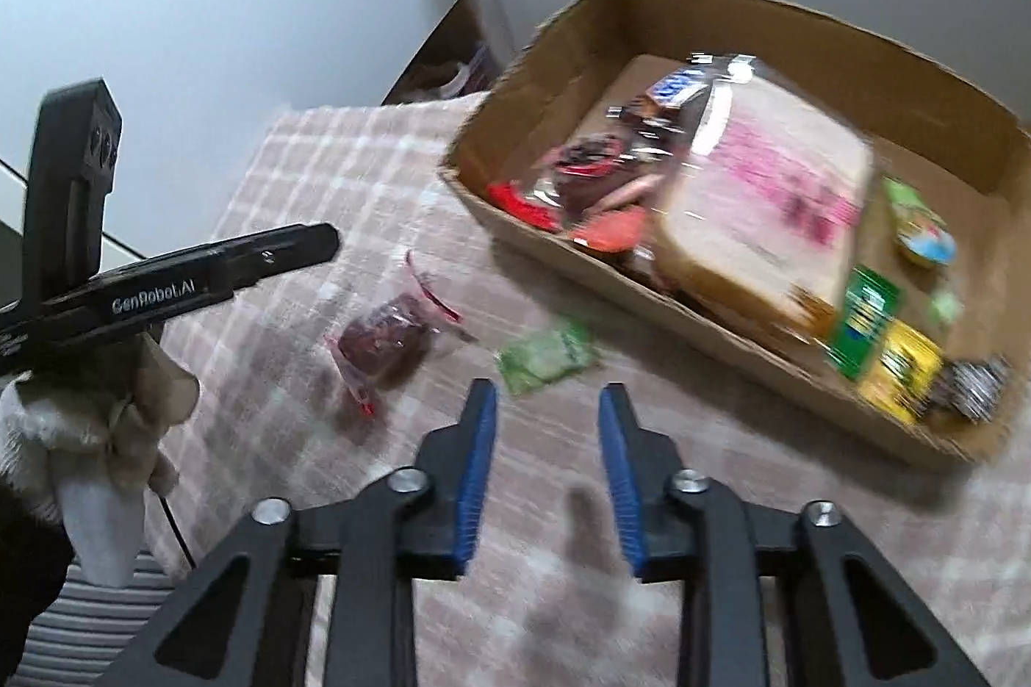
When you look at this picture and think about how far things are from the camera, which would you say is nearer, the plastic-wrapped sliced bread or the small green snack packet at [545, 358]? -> the plastic-wrapped sliced bread
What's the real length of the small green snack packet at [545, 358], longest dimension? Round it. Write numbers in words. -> two inches
